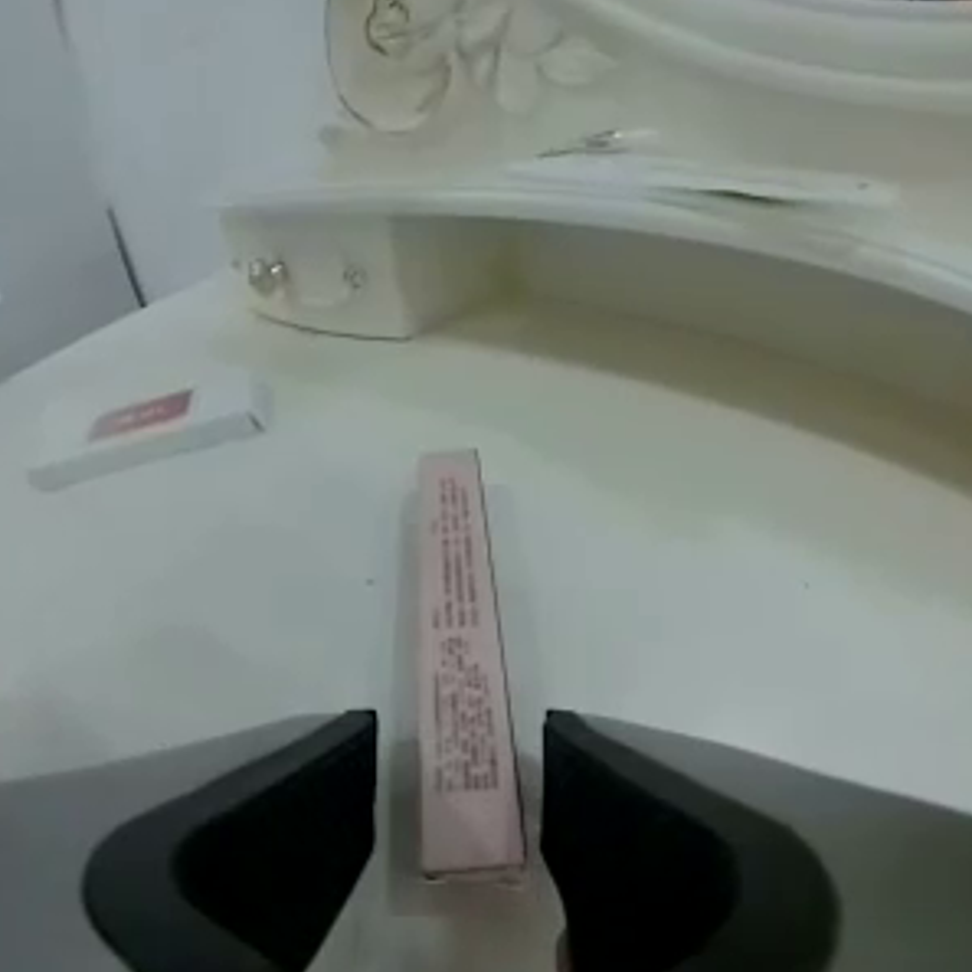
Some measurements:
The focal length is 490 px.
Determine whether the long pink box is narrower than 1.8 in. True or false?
True.
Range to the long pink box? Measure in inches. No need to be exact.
It's 5 in away.
